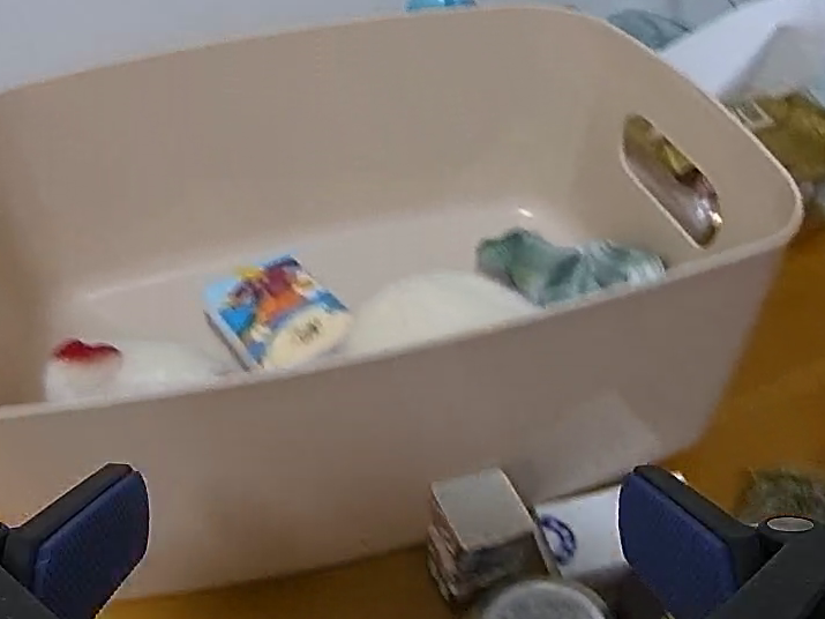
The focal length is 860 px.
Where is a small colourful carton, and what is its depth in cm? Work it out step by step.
Position in the image: (275, 313)
Edge pixels: (223, 342), (328, 289)
Size in pixels = √((328 - 223)² + (342 - 289)²) = 118 px
Real size ≈ 5.0 cm
Distance = focal length × real size / size in pixels = 860 × 5.0 / 118 = 36.4 cm
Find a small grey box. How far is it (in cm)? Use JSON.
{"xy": [482, 532], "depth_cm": 24.9}
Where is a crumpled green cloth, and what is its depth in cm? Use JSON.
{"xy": [563, 261], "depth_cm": 34.4}
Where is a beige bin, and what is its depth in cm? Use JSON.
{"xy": [344, 255], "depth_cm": 41.9}
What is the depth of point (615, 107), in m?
0.38
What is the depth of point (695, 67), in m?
0.40
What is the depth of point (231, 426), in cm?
21.4
